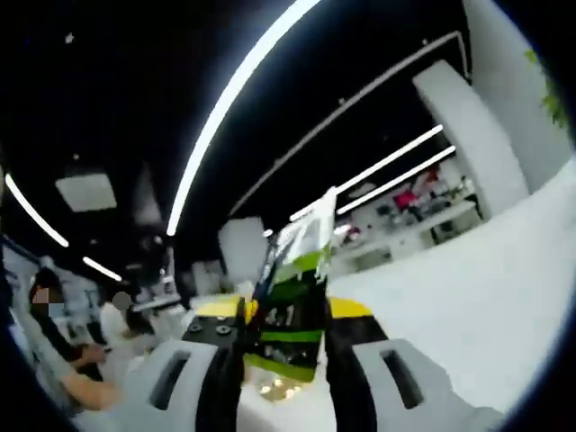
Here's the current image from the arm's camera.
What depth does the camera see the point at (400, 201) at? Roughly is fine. approx. 4.23 meters
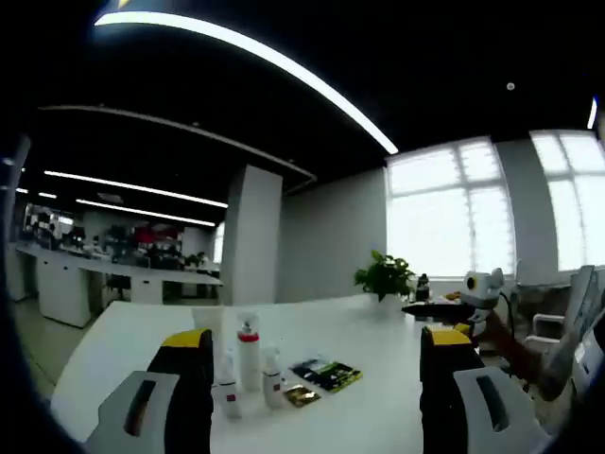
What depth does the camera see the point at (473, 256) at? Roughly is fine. approx. 1.77 meters
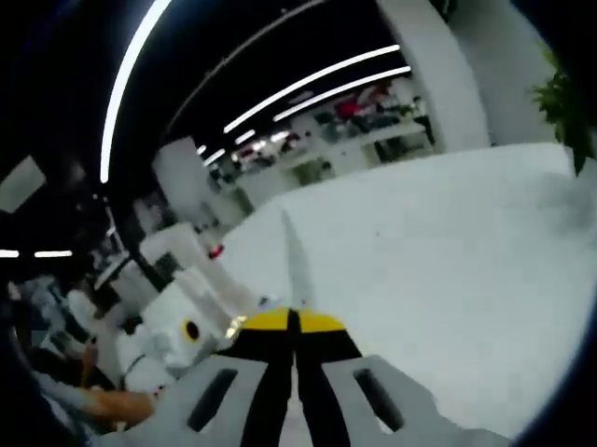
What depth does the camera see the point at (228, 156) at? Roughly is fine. approx. 4.84 meters
